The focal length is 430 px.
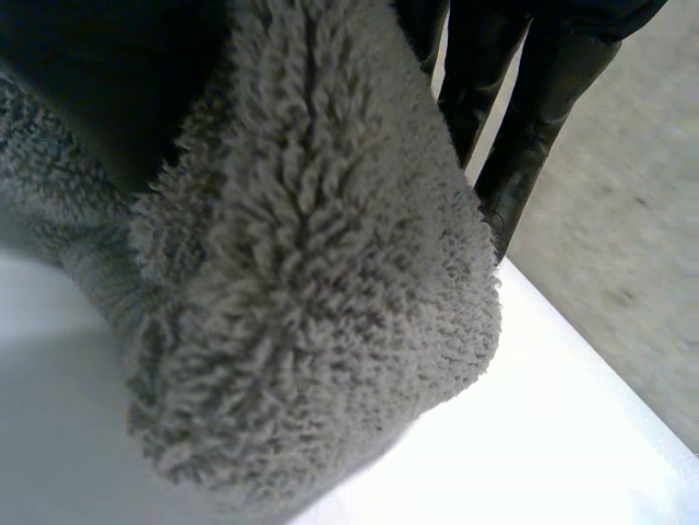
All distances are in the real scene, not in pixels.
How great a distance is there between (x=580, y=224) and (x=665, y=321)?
0.153m

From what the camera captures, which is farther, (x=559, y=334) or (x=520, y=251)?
(x=520, y=251)

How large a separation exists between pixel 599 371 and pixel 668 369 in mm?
93

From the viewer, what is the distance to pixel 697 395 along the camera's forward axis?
0.505 m

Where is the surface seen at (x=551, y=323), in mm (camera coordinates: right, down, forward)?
(242, 75, 504)

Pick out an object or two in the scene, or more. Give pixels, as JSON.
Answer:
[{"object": "fluffy towel", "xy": [317, 272]}, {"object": "table", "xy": [490, 458]}]

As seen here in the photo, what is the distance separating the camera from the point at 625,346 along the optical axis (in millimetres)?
544

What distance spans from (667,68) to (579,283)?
281mm

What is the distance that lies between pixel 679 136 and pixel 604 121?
0.274 ft

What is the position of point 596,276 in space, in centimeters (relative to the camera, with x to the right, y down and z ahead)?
(32.9, 2.2, 56.0)

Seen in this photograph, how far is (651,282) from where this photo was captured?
528 mm

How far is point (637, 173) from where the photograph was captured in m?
0.535

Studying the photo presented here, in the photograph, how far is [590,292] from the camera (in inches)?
22.22

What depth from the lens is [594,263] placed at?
56.2cm

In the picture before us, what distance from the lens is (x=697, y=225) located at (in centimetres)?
50.3

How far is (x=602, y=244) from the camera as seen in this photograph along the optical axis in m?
0.556
